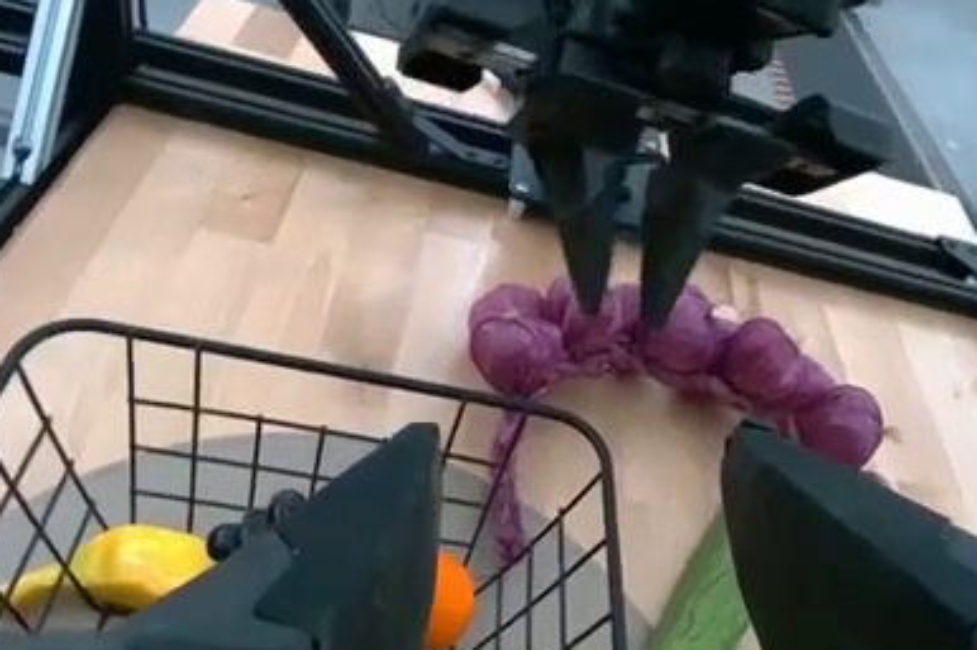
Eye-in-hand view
- left or right to line up w/ the cucumber at 687,620?
- right
- According to the camera on the gripper, do we move up or down to point at the cucumber at 687,620?
- down
- Give the along-axis distance from the fingertip plane to the cucumber at 687,620.
- 21.8 cm
